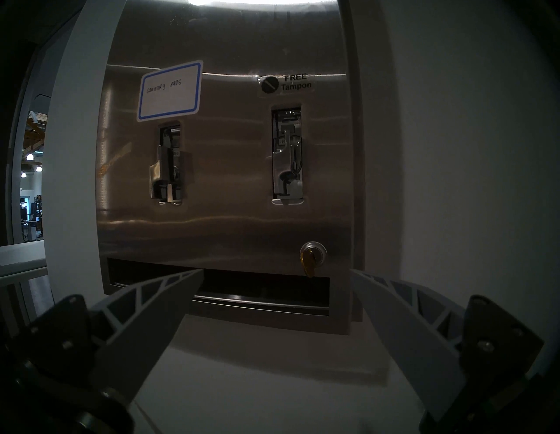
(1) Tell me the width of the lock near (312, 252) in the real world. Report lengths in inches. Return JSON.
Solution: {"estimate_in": 0.9}
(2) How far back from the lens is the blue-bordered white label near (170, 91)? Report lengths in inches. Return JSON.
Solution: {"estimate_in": 8.1}
